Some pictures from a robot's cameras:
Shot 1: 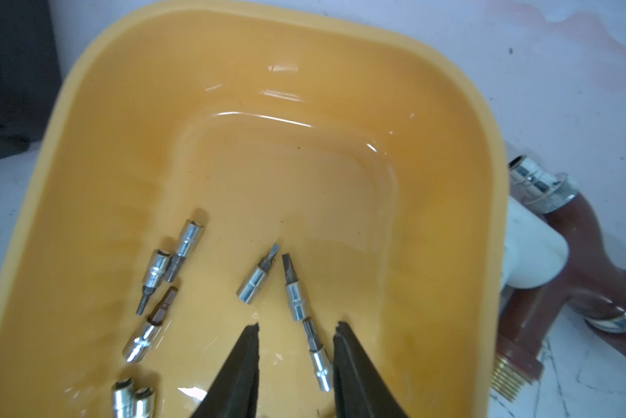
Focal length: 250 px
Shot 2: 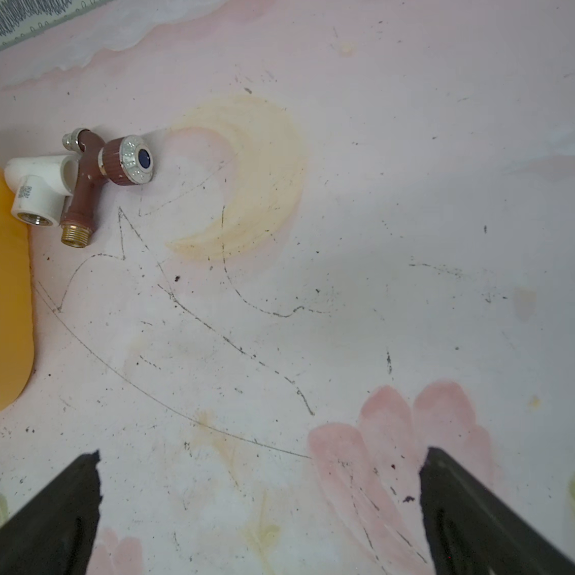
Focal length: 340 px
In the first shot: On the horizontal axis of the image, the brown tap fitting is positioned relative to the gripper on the right.
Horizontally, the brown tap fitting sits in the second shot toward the left.
